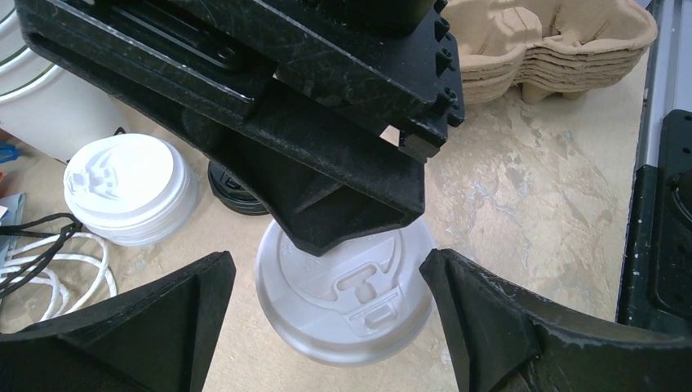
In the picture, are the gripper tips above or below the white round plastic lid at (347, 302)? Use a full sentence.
The gripper tips appear above the white round plastic lid at (347, 302) in the picture.
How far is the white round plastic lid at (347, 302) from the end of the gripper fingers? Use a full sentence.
The straight-line distance between the gripper tips and the white round plastic lid at (347, 302) is 2.0 cm.
